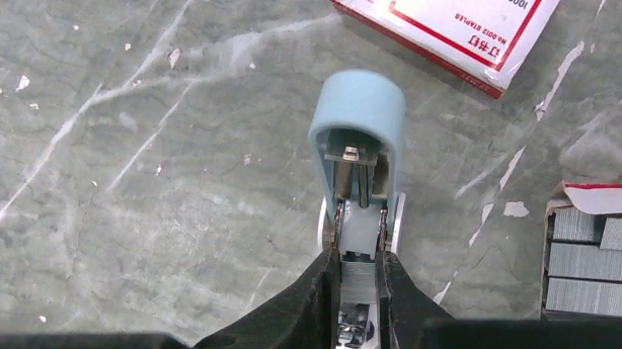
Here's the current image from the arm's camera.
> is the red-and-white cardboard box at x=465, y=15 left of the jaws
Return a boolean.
False
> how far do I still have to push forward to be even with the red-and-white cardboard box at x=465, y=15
Estimated 5.8 centimeters.
